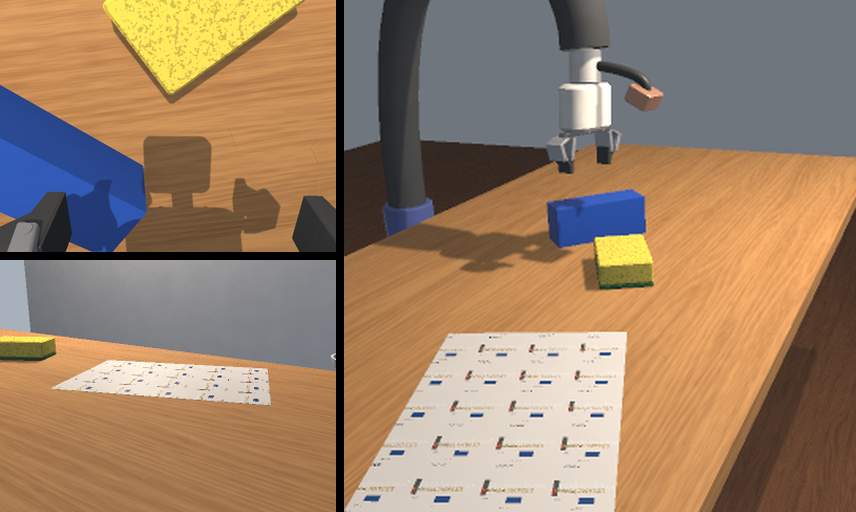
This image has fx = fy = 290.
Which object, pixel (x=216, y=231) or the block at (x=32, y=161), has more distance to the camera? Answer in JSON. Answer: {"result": "pixel (x=216, y=231)"}
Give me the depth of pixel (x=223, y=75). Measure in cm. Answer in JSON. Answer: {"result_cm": 23.5}
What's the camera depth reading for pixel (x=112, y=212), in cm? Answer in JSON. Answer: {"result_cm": 20.3}
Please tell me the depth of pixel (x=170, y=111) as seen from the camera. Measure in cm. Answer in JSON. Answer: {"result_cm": 24.2}
